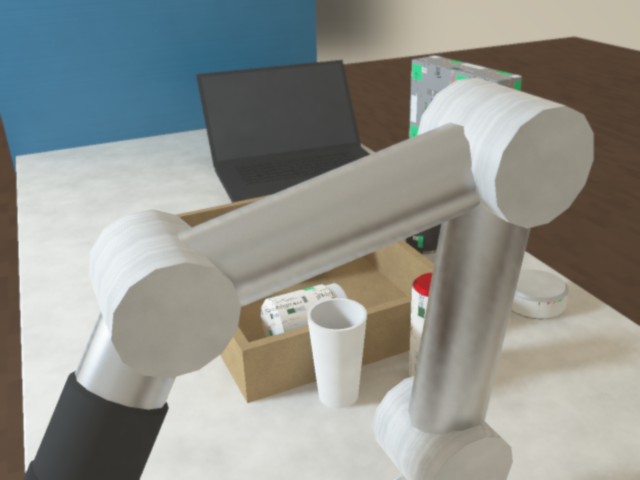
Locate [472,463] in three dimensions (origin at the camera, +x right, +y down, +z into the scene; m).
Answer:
(0.117, 0.171, 0.508)

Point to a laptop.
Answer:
[278, 125]

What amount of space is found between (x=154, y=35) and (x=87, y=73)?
0.182m

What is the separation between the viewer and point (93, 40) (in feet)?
5.065

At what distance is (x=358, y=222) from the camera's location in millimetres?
416

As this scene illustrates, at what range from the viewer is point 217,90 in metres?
1.478

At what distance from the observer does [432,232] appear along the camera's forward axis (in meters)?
1.040

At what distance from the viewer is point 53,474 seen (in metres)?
0.406

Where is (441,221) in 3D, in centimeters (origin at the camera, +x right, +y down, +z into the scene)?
(8.0, -1.2, 44.0)

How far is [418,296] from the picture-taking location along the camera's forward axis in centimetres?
73.8

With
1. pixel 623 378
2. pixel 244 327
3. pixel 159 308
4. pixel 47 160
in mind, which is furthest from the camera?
pixel 47 160

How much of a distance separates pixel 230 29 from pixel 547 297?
1105 millimetres

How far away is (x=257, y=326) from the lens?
0.910 meters

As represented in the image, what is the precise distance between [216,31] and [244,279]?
53.57 inches

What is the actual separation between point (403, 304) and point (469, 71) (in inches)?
15.46

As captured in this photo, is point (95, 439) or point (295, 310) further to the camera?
point (295, 310)

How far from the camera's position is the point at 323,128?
5.010 feet

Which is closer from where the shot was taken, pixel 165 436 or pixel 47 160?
pixel 165 436
